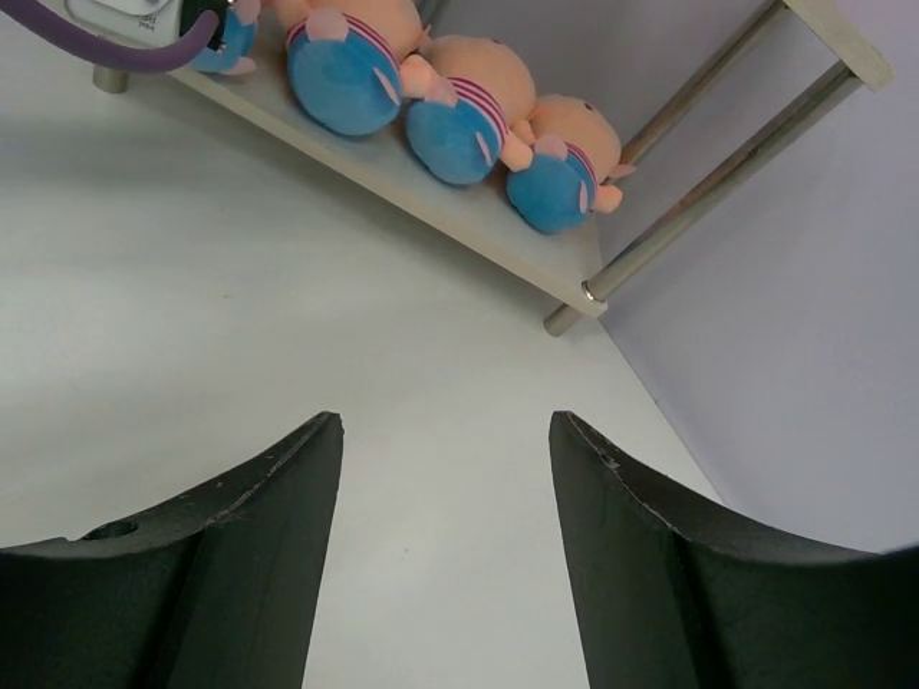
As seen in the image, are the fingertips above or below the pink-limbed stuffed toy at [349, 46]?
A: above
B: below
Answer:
B: below
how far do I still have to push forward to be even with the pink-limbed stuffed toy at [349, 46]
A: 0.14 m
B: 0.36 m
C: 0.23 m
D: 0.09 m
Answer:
B: 0.36 m
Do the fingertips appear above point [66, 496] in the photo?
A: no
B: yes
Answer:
B: yes
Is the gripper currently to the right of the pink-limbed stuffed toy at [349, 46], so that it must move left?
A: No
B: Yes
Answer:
B: Yes
